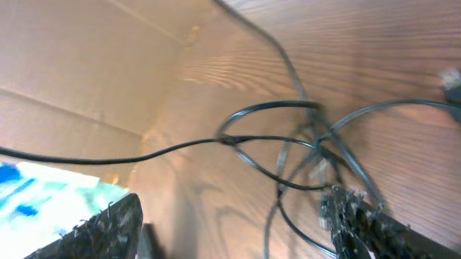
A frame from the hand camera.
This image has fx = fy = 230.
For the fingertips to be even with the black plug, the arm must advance thirteen centimetres.
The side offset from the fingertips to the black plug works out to nineteen centimetres to the right.
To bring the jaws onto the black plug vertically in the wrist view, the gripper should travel three centimetres up.
